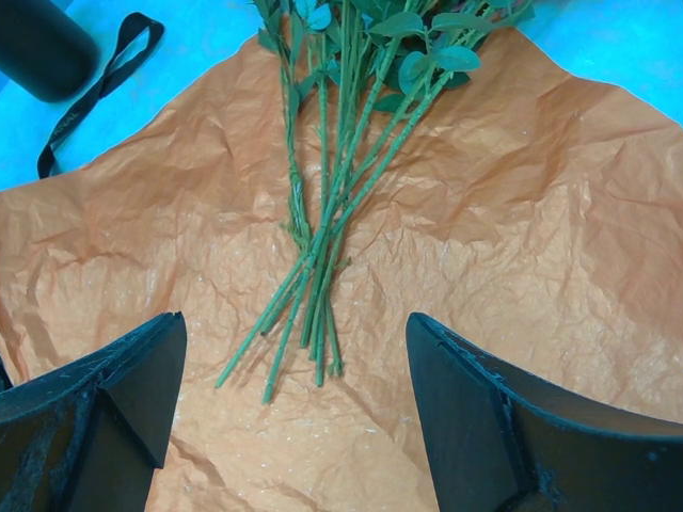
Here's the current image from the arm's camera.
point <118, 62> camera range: 51.7 centimeters.
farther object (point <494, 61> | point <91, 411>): Point <494, 61>.
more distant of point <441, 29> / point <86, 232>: Point <86, 232>.
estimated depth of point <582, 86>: 34.8 centimeters.
